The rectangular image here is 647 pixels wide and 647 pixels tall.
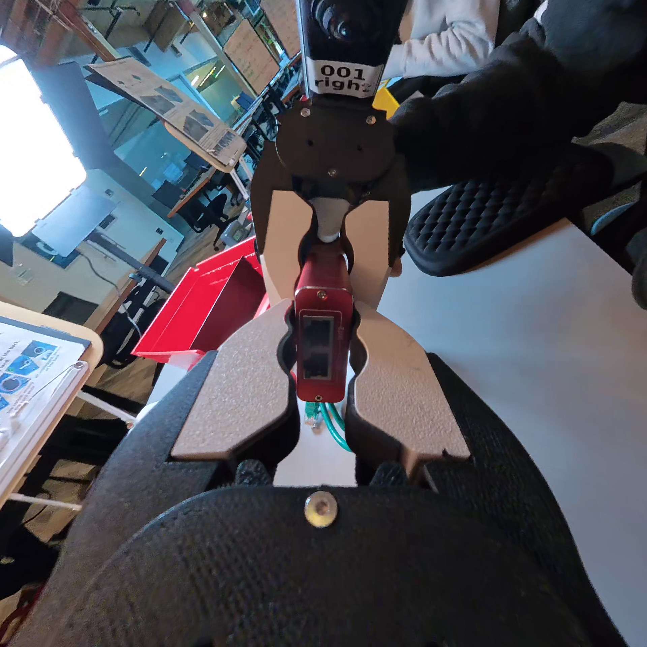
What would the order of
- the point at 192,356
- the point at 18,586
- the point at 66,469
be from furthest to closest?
the point at 66,469 → the point at 18,586 → the point at 192,356

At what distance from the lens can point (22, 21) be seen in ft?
11.631

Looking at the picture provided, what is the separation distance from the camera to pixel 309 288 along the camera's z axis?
0.106 meters

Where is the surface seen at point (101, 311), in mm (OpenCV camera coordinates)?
(-1581, -83, 1931)

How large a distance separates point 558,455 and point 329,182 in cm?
21.7

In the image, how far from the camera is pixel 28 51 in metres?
3.796

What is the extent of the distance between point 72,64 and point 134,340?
215.4 centimetres

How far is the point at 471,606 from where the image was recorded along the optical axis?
0.040 metres

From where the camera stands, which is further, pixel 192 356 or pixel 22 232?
pixel 22 232

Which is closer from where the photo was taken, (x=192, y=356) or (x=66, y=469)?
(x=192, y=356)

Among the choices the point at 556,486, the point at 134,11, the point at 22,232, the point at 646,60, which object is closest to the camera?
the point at 556,486

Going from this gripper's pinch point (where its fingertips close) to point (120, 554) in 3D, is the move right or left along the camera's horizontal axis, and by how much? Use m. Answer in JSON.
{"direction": "left", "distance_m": 0.033}

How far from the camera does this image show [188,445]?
0.211 feet

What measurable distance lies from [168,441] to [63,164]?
818 mm

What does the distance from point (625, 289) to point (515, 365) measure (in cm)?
8.8

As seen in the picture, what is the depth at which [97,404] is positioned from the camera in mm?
476

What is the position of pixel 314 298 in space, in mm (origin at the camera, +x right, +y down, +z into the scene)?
(-3, -10, 107)

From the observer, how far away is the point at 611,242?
0.218m

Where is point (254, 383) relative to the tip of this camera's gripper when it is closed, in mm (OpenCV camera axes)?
(-20, 27, -63)

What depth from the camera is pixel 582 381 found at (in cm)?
17.8

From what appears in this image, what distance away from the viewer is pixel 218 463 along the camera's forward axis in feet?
0.202

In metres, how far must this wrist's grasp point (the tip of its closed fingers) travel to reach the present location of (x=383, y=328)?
0.047

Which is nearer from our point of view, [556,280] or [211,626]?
[211,626]

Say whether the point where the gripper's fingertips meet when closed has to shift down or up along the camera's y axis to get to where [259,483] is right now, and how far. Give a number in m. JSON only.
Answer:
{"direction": "down", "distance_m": 0.042}

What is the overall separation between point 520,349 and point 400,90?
81.6cm

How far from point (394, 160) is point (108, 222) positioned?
253.65 inches

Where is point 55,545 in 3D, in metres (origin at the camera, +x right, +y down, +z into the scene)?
(-1.517, 1.259, 1.538)
